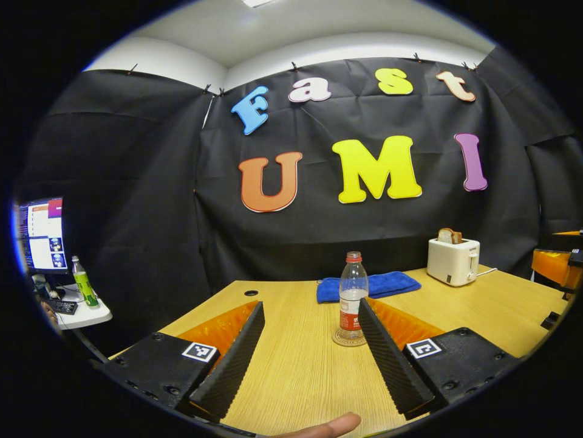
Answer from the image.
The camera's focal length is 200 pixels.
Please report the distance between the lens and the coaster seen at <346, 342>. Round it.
Approximately 0.30 m.
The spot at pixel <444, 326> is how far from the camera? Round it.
Approximately 0.26 m.
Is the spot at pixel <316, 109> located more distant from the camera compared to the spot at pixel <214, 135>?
No.
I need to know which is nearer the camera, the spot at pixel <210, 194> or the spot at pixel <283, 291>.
The spot at pixel <283, 291>.
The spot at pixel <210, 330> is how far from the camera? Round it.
Approximately 0.09 m.
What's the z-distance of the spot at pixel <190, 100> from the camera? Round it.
Approximately 0.82 m.
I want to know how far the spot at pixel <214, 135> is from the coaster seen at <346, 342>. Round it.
Approximately 1.14 m.
